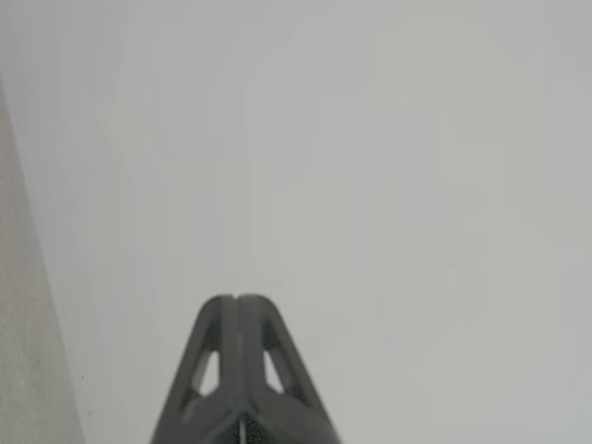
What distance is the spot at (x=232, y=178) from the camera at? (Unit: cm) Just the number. 55.1
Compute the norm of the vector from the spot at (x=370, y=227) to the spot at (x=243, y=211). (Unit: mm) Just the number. 119
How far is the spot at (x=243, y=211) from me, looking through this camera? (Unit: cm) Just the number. 56.8
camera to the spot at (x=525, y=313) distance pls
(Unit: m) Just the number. 0.629
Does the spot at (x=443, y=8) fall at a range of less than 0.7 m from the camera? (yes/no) yes
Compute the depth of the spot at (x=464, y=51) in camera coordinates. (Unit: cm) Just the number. 49.5
